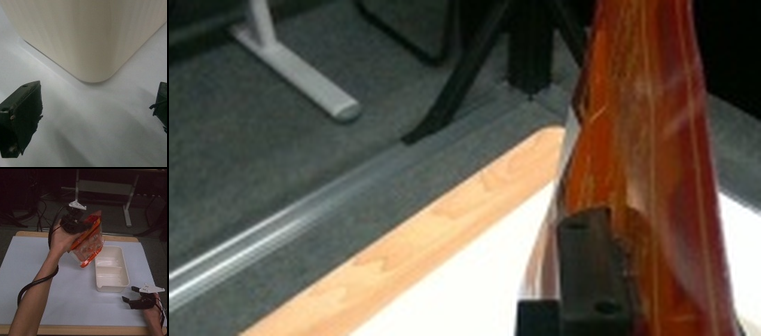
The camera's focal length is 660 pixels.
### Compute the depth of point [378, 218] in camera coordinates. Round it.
1.4 m

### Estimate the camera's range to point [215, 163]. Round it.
1.5 m

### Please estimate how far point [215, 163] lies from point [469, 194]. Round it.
1.1 m

